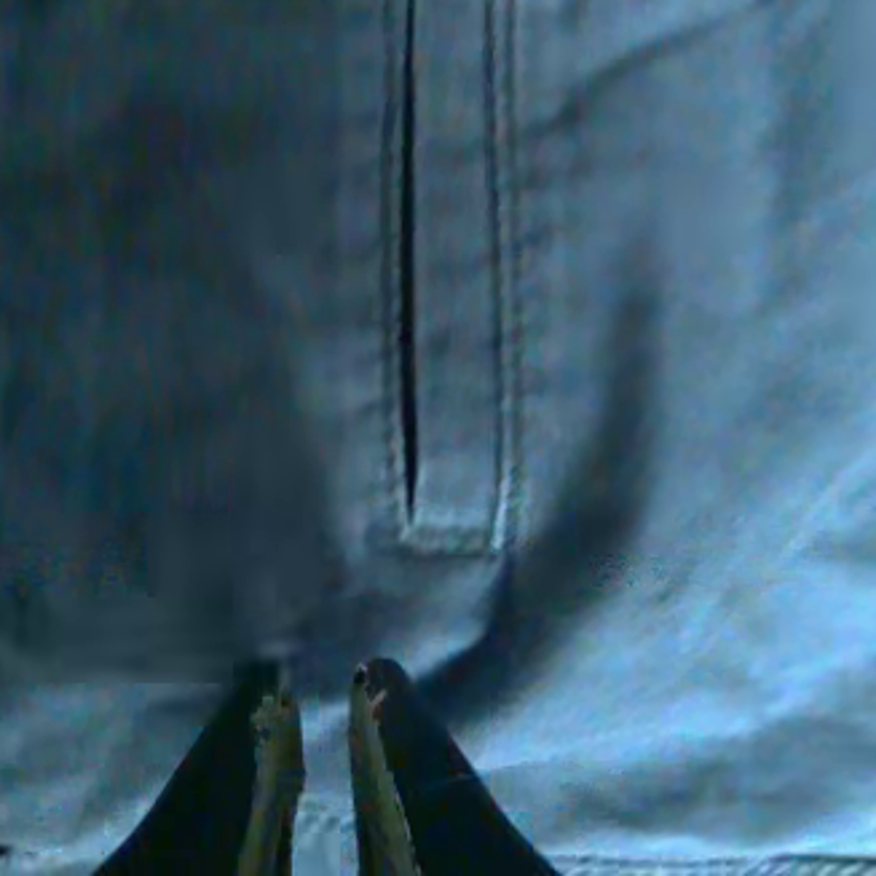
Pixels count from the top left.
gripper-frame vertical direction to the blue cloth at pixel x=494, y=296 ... up
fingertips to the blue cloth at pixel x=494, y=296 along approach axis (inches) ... 1.1
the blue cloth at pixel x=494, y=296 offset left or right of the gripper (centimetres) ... 2.1 to the right
